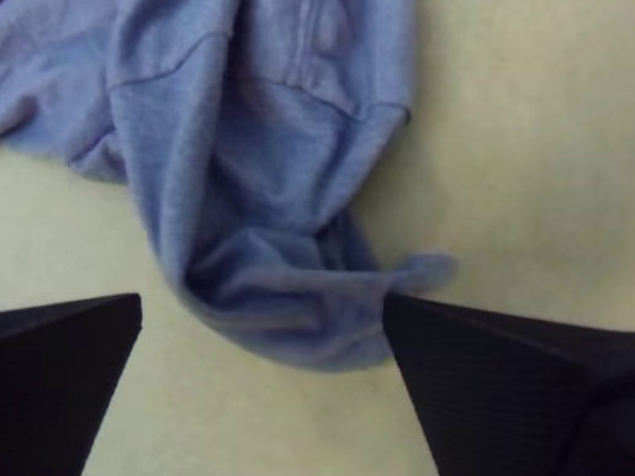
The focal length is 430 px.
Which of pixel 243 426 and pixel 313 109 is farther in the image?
pixel 243 426

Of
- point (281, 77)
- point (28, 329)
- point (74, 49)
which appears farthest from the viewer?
point (74, 49)

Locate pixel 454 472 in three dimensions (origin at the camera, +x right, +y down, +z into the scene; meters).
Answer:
(0.031, 0.052, 0.080)

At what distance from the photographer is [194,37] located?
0.12 metres

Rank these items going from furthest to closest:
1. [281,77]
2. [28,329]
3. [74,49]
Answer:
[74,49]
[281,77]
[28,329]

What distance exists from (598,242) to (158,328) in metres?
0.19

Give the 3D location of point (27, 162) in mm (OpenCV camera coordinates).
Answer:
(-135, -33, 163)

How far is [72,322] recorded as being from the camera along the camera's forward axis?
7.0 centimetres

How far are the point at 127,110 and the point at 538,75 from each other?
0.16 meters

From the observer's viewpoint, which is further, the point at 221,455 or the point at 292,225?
the point at 221,455

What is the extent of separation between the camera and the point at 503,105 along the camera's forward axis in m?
0.16

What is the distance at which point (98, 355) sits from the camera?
0.08m

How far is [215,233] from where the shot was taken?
0.13 m

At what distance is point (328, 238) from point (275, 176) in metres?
0.03

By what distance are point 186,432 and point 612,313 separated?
0.649 ft

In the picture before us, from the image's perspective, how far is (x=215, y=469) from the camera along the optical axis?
0.17m

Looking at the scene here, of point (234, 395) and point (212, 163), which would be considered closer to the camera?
point (212, 163)

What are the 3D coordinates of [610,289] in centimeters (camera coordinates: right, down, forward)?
(13.4, 2.6, 15.8)

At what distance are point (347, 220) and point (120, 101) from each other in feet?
0.30

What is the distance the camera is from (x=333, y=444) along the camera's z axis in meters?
0.17

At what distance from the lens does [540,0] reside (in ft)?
0.50

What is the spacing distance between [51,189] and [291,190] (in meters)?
0.12

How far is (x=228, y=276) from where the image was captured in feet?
0.40
